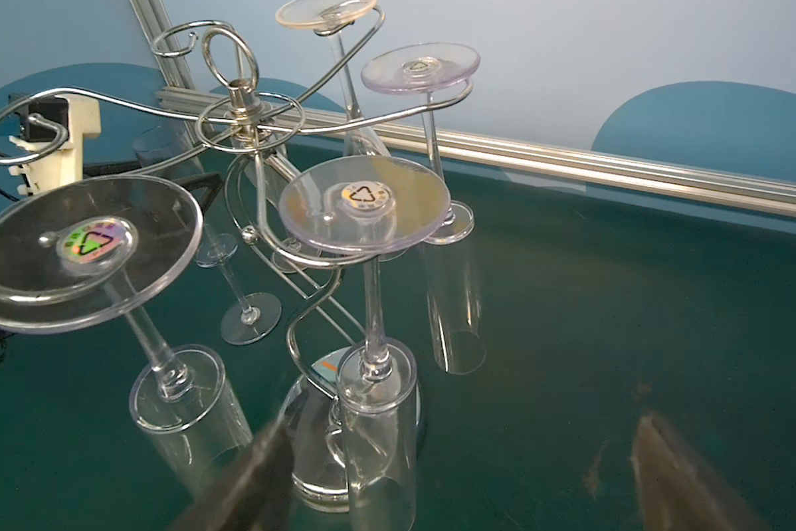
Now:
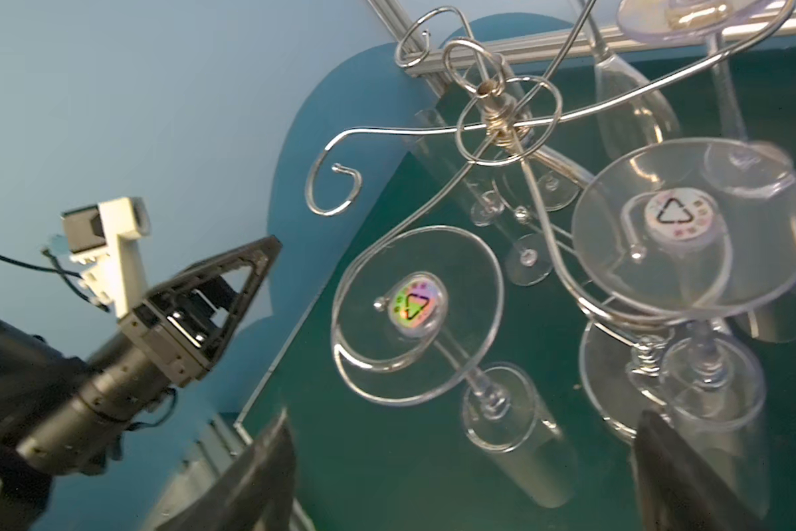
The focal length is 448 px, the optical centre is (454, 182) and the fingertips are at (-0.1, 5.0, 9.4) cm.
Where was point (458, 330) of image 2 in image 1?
[139, 269]
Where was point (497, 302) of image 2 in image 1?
[187, 252]
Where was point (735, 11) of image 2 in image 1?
[438, 83]
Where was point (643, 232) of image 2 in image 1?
[337, 203]
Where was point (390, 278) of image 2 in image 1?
[70, 218]
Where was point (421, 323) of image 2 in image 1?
[94, 260]
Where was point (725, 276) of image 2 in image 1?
[390, 235]
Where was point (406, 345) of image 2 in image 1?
[67, 280]
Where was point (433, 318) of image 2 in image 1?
[111, 257]
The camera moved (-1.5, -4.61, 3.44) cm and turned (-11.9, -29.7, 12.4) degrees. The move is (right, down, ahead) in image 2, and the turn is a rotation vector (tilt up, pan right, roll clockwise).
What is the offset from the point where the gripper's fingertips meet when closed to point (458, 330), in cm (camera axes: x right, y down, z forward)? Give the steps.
In image 1: (139, 269)
Lens distortion: small
Without the rotation = (139, 269) rotated by (11.9, 29.7, -12.4) degrees = (425, 197)
Shift in y = 197 - 330 = -133 px
Pixels from centre = 197 - 182 = 15 px
Depth = (focal length · move down - pixels from centre · move ahead) / shift = (448 · (-4.61) - 15 · 3.44) / (-133) = (-2065.28 - 51.6) / (-133) = -2116.88 / (-133) = 15.9 cm
Right of the camera ≈ 0.2 cm
Down from the camera ≈ 4.9 cm
From the fingertips = (right, down, depth) - fingertips = (0.2, 4.9, 15.9) - (-0.1, 5.0, 9.4) = (0.3, -0.1, 6.5) cm
Between the fingers? no
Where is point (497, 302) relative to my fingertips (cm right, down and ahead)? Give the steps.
In image 1: (187, 252)
Lens distortion: small
Without the rotation = (187, 252) rotated by (11.9, 29.7, -12.4) degrees = (455, 178)
Shift in y = 178 - 302 = -124 px
Pixels from centre = 178 - 182 = -4 px
Depth = (focal length · move down - pixels from centre · move ahead) / shift = (448 · (-4.61) - (-4) · 3.44) / (-124) = (-2065.28 - (-13.76)) / (-124) = -2051.52 / (-124) = 16.5 cm
Right of the camera ≈ 1.6 cm
Down from the camera ≈ 4.2 cm
From the fingertips = (right, down, depth) - fingertips = (1.6, 4.2, 16.5) - (-0.1, 5.0, 9.4) = (1.7, -0.8, 7.1) cm
Between the fingers? no
